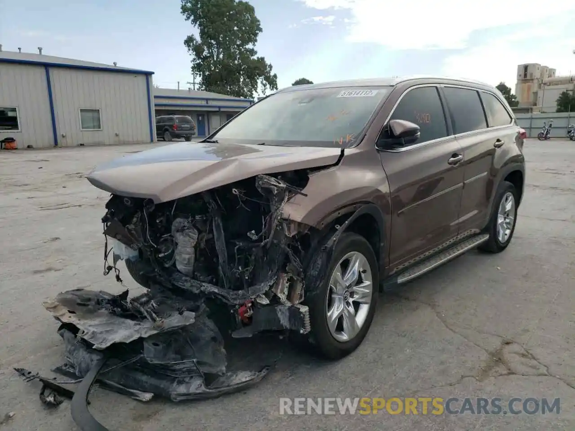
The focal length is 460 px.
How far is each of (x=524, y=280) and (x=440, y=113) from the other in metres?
1.92

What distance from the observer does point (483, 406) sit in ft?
8.83

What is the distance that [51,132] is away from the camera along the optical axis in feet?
81.0

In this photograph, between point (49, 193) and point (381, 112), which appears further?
point (49, 193)

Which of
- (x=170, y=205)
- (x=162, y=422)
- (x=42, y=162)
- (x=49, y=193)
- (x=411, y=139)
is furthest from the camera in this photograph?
(x=42, y=162)

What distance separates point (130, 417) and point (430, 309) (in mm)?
2608

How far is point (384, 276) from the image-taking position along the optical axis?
362 cm

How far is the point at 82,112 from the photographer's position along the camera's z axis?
85.2 ft

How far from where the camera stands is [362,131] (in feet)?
11.8

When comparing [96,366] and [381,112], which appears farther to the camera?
[381,112]

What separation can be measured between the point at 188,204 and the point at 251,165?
526mm

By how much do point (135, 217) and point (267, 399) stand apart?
1474mm

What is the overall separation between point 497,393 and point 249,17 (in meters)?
55.9

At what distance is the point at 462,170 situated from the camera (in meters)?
4.38

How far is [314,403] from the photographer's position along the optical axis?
2.73 metres

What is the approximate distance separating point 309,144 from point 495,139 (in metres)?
2.48

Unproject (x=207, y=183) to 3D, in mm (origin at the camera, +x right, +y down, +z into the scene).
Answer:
(-462, -185, 2645)

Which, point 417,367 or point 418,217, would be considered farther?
point 418,217

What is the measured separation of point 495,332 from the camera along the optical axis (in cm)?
359

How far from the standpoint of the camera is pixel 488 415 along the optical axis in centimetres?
261

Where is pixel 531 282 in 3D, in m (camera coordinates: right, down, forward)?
(2.46, 0.68, 4.64)

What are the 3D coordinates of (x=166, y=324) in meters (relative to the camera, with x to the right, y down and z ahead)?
(-0.72, 0.65, 2.74)

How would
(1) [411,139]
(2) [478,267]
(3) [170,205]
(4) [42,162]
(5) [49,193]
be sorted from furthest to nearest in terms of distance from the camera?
(4) [42,162] → (5) [49,193] → (2) [478,267] → (1) [411,139] → (3) [170,205]
